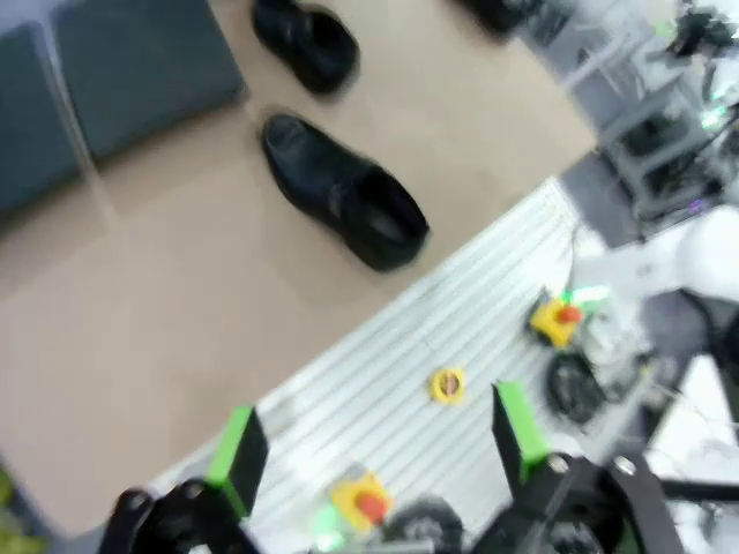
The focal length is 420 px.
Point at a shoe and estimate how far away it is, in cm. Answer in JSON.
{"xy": [340, 187], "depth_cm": 48.1}
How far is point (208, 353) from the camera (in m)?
0.450
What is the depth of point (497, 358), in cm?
75.7
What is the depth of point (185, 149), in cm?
49.2
